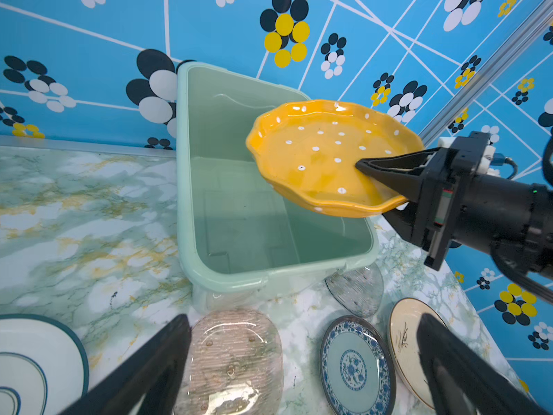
Input: Can you tell me which is farther away, point (449,350) or point (28,161)?
Output: Point (28,161).
Input: Let me check the distance from point (489,83) to point (418,86). Round it.
Output: 21 centimetres.
Input: In this picture, how far from the camera is point (116,66)? Round it.
Output: 40 centimetres.
Input: Of point (418,86) and point (128,88), which one is farther from the camera?
Output: Point (418,86).
Input: Between point (28,161) and point (52,190), what's the distance? Round it.
Output: 6 centimetres.
Input: Which sits in front relative to the camera, point (489,83) or point (52,190)?
Output: Point (52,190).
Input: What's the as-the-crow-flies distance from point (449,350) to point (128,88)? Round it.
Output: 54 centimetres.
